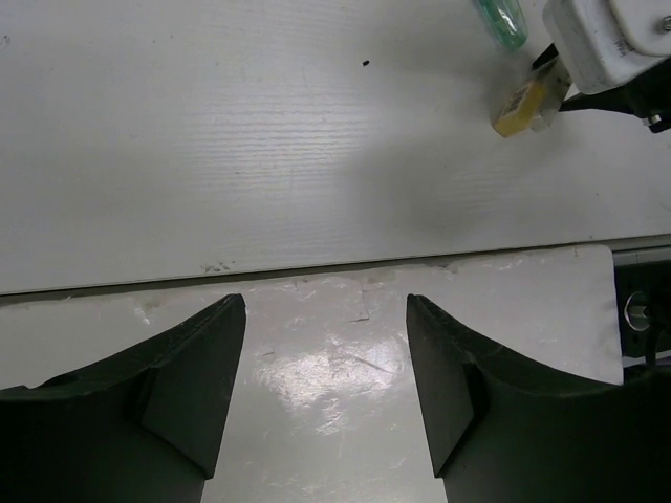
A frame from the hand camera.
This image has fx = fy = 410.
Of point column 629, row 427 and point column 203, row 129, the one sitting further away is point column 203, row 129.
Of the glossy near-edge panel near column 324, row 299 and point column 521, row 336, the one sitting further away is point column 521, row 336.
Of the eraser near column 524, row 100 and point column 3, row 329, the one sitting further away is the eraser near column 524, row 100.
